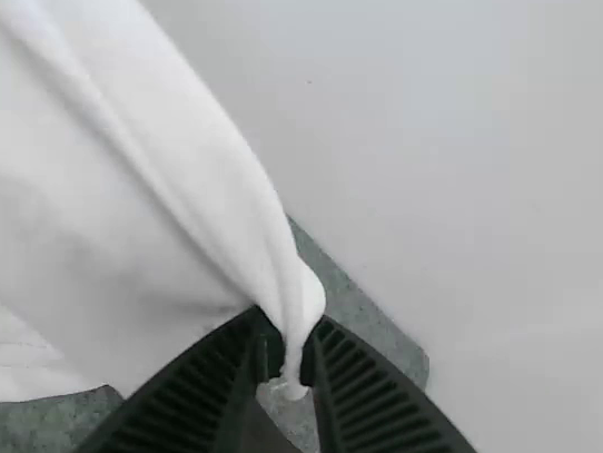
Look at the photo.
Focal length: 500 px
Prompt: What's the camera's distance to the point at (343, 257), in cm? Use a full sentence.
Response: Seen from the camera, the point at (343, 257) lies at a depth of 64.2 cm.

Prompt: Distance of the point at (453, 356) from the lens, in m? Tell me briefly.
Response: The depth of the point at (453, 356) is 0.666 m.

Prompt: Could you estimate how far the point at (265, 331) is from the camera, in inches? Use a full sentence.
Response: The distance between the lens and the point at (265, 331) is 4.7 in.

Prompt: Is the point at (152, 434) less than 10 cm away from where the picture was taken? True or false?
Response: True

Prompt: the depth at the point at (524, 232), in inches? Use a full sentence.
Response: The camera sees the point at (524, 232) at a depth of 20.6 in.

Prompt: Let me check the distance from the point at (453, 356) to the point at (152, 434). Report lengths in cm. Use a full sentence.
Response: The actual distance between the point at (453, 356) and the point at (152, 434) is close to 63.9 cm.

